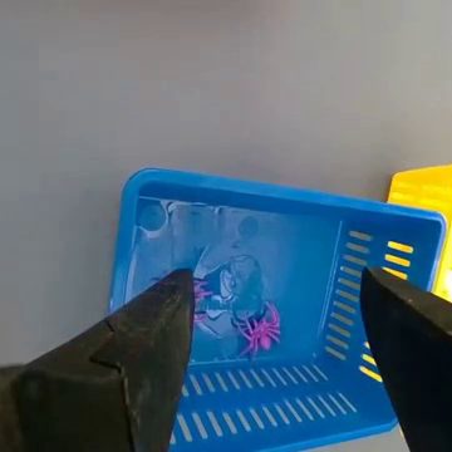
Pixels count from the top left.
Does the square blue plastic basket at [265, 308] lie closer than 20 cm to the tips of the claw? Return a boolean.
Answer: True
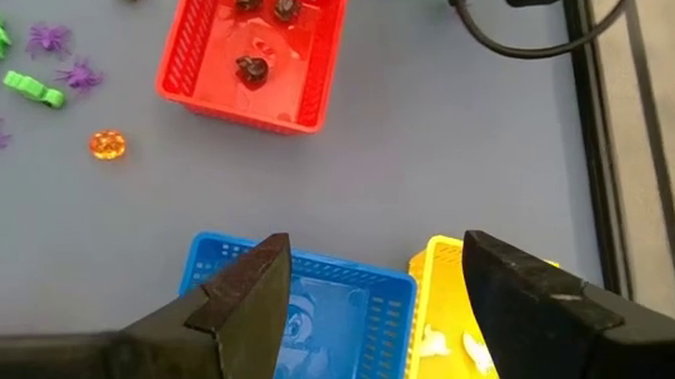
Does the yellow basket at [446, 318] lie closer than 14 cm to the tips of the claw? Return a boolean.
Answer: False
